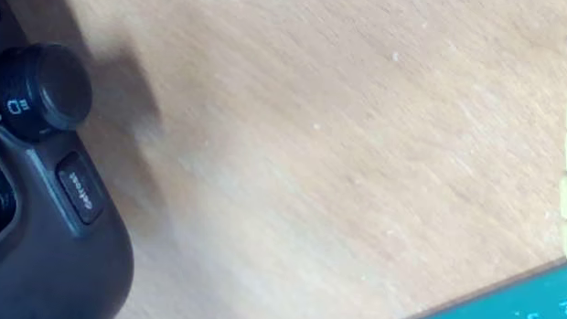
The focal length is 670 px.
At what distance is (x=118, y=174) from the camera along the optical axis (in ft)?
1.128

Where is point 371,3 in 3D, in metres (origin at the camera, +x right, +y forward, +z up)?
(0.032, 0.266, 0.058)

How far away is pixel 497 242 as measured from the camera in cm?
29.7

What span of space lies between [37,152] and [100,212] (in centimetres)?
4.3

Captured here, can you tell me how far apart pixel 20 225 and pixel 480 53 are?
181mm

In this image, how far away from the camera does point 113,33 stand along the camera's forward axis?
305 millimetres

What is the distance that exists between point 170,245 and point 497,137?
169mm

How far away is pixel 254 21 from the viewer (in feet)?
0.928

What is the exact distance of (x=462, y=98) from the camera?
0.273 metres

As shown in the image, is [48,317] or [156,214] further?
[156,214]

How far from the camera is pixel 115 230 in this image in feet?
0.991

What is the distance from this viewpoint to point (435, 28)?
26.4 cm

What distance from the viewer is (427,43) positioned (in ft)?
0.876

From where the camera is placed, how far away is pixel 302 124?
0.299 metres

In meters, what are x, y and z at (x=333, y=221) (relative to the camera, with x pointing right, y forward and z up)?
(0.023, 0.317, -0.029)

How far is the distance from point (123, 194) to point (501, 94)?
0.612 feet

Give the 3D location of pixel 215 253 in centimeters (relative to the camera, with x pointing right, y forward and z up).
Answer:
(-3.5, 34.8, -4.9)

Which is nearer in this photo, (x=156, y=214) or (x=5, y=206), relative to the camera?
(x=5, y=206)

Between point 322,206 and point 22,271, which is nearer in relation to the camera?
point 22,271

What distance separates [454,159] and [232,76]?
9.7 cm
